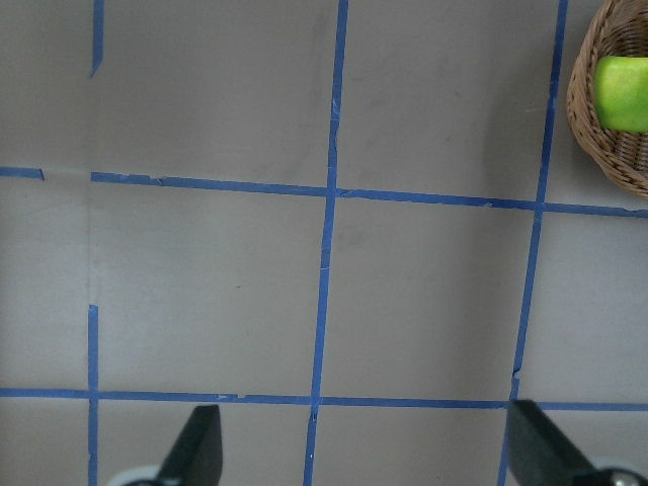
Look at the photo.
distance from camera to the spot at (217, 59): 47.8 cm.
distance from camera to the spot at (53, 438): 52.2 cm.
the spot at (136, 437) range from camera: 53.0 cm.
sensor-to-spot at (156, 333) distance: 51.4 cm.
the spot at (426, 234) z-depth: 52.3 cm.
